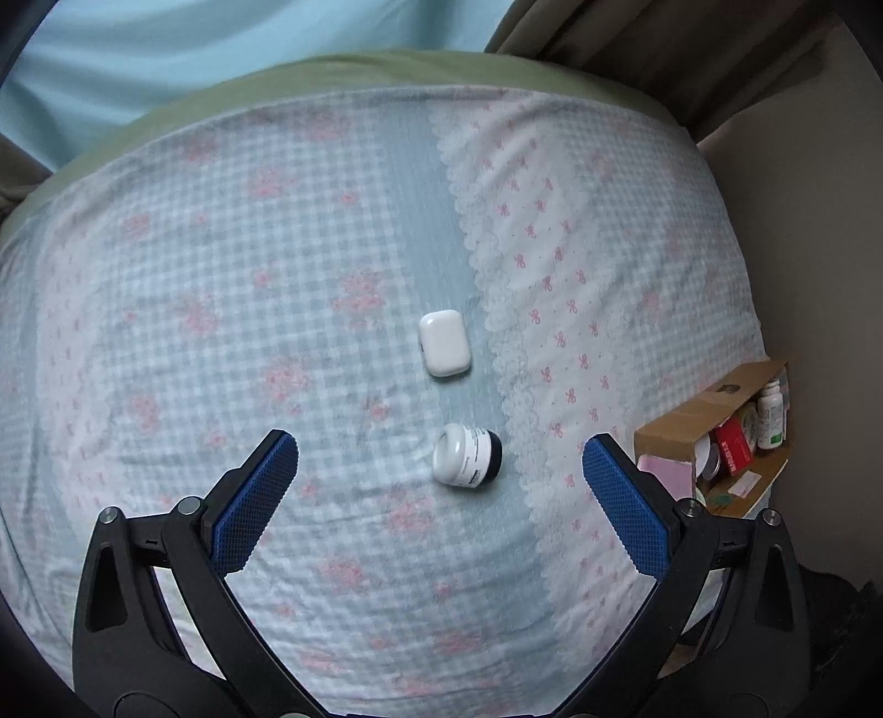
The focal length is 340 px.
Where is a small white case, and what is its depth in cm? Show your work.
Pixel: (446, 352)
Edges: (437, 311), (451, 375)
Apparent size = √((451 − 437)² + (375 − 311)²) = 66 px
Physical size ≈ 5.8 cm
Depth = focal length × physical size / apparent size = 340 × 5.8 / 66 = 29.9 cm
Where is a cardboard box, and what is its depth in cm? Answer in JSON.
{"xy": [669, 437], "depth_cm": 29.8}
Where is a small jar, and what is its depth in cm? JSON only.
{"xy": [467, 454], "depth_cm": 26.6}
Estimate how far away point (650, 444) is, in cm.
32.7
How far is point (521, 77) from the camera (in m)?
0.386
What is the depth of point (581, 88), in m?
0.415
